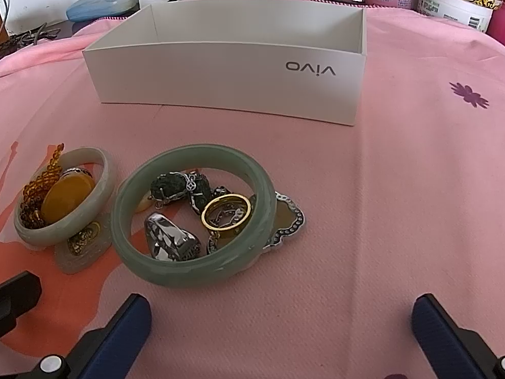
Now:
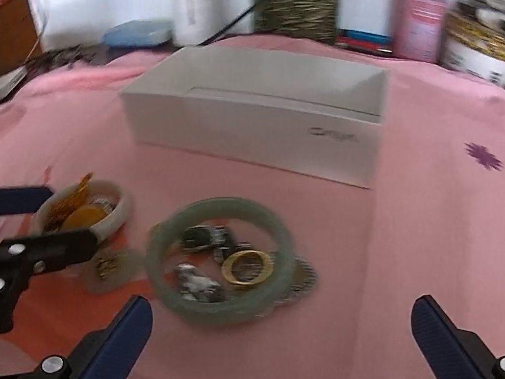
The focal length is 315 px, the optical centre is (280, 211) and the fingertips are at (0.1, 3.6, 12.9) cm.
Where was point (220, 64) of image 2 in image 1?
[187, 12]
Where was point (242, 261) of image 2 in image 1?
[221, 207]
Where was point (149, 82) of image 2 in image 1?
[114, 39]
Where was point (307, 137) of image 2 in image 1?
[283, 74]
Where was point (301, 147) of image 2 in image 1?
[277, 88]
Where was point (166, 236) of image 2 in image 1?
[133, 190]
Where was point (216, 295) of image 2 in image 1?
[194, 250]
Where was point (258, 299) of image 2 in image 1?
[241, 250]
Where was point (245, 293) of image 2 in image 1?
[226, 244]
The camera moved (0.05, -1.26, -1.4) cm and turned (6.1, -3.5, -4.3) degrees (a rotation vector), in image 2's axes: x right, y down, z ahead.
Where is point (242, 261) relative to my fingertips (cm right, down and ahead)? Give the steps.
Same point in image 1: (221, 207)
Lens distortion: small
With the camera's turn undone = (221, 207) rotated by (-6.1, 3.5, 4.3) degrees = (240, 237)
Shift in y = 237 - 261 = -24 px
Pixels from centre = 237 - 211 = 26 px
Depth = (focal length * move down - pixels from centre * move ahead) / shift = (315 * (-1.26) - 26 * (-1.4)) / (-24) = (-396.9 - (-36.4)) / (-24) = -360.5 / (-24) = 15.0 cm
Right of the camera = (x - centre x) * depth / focal length = (242 - 280) * 15.0 / 315 = -1.8 cm
Down from the camera = (y - centre y) * depth / focal length = (261 - 211) * 15.0 / 315 = 2.4 cm
Offset = (right, down, depth) - fingertips = (-1.8, 2.4, 15.0) - (0.1, 3.6, 12.9) = (-1.9, -1.2, 2.1) cm
If I closed now, would that point be between the fingertips? no
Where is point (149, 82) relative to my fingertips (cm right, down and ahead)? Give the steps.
Same point in image 1: (114, 39)
Lens distortion: too large to triangulate
Depth ~ 22.3 cm
Right of the camera ~ -10.6 cm
Down from the camera ~ -10.4 cm
Offset = (right, down, depth) - fingertips = (-10.6, -10.4, 22.3) - (0.1, 3.6, 12.9) = (-10.7, -14.0, 9.4) cm
If I closed now, would that point be between the fingertips? no
